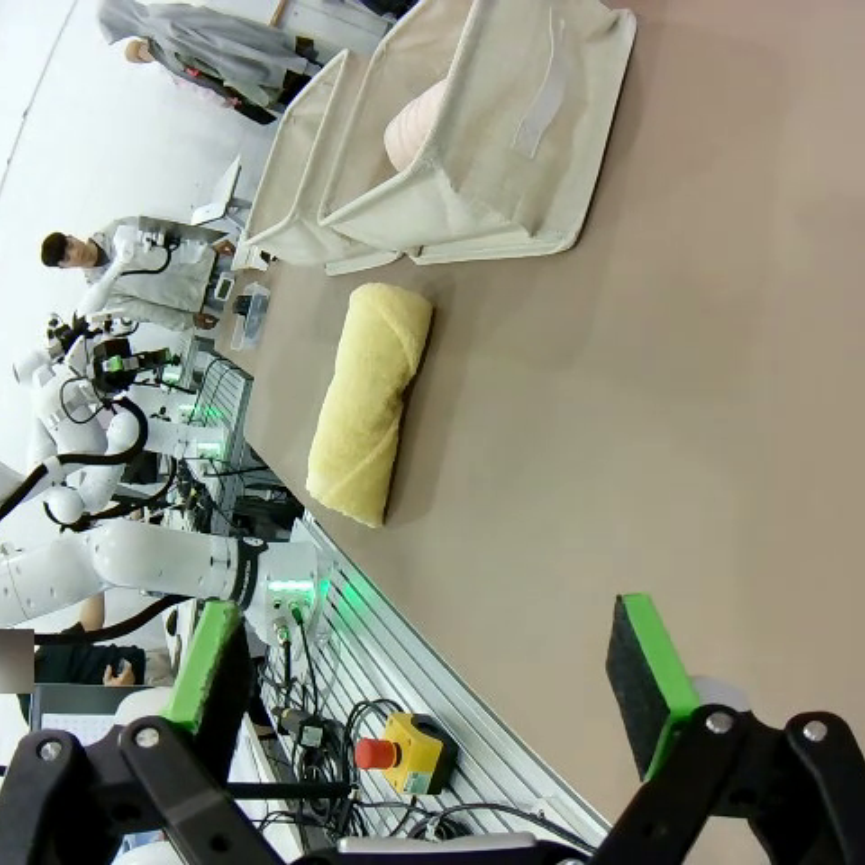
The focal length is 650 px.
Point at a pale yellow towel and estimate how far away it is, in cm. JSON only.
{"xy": [370, 406], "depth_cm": 58.5}
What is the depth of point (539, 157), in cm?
41.8
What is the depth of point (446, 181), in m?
0.391
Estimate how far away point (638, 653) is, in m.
0.117
